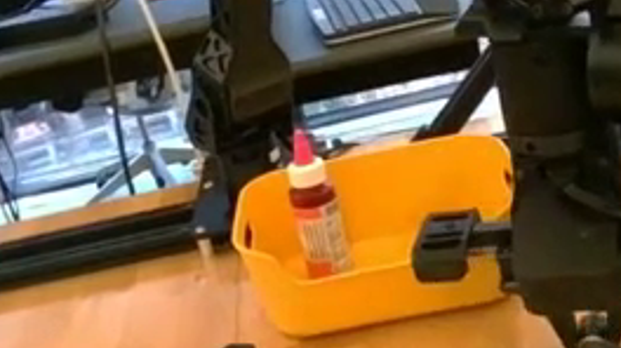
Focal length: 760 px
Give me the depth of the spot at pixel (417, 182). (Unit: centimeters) Maybe 61.4 cm.
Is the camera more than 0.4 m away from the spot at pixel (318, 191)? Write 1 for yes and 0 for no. 1
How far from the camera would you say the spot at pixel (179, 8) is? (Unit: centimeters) About 106.8 cm from the camera.
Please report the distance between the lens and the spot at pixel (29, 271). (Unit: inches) About 27.6 in.
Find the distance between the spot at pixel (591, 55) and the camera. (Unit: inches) The depth is 13.9 in.
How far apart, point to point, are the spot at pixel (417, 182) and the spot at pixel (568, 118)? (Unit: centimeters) roughly 23.8 cm
